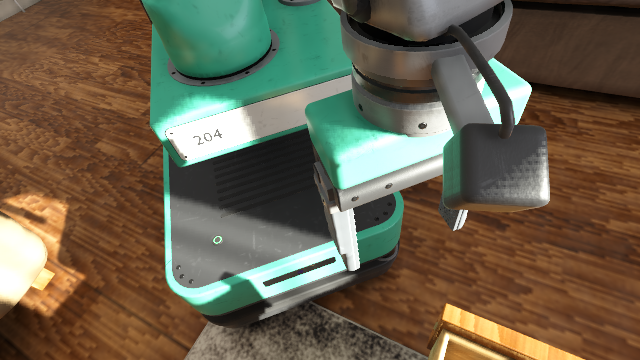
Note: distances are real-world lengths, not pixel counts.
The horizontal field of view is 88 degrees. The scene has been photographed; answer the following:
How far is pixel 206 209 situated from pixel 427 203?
0.58 meters

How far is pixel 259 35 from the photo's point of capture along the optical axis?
1.393ft

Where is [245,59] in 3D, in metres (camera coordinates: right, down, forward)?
(-0.095, -0.154, 0.423)

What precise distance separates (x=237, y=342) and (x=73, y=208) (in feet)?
2.49

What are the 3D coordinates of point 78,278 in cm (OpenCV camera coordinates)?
(-67.1, 27.4, 91.9)

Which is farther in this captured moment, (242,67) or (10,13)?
(10,13)

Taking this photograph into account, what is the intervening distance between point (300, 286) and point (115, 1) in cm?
247.3

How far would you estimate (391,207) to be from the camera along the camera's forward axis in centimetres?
62.7

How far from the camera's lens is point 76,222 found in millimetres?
1048

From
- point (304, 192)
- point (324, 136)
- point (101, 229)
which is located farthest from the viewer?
point (101, 229)

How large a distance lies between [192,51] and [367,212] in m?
0.40

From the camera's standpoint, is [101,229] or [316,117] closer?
[316,117]

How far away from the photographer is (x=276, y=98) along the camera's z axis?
1.357 feet

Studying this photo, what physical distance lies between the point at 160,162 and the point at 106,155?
24.3cm

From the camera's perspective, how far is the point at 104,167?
3.910 feet

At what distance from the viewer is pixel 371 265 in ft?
2.33

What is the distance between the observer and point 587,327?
679 mm

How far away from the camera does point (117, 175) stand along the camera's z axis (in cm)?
115.6

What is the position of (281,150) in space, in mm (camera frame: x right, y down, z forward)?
(-88, -67, 757)

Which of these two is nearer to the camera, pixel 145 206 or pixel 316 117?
pixel 316 117

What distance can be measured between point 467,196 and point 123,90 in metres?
1.74

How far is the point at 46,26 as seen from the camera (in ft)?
6.90

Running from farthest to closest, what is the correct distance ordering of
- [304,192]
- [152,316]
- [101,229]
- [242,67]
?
[101,229] > [152,316] > [304,192] > [242,67]
